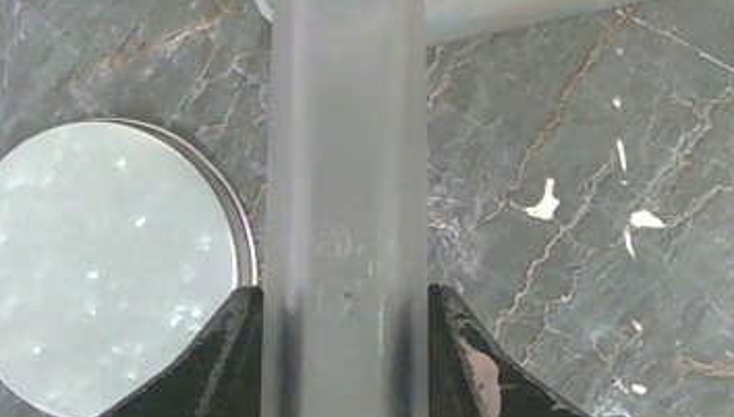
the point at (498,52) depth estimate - 23.1 centimetres
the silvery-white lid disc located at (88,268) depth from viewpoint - 24.1 centimetres
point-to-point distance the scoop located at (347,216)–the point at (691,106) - 12.4 centimetres
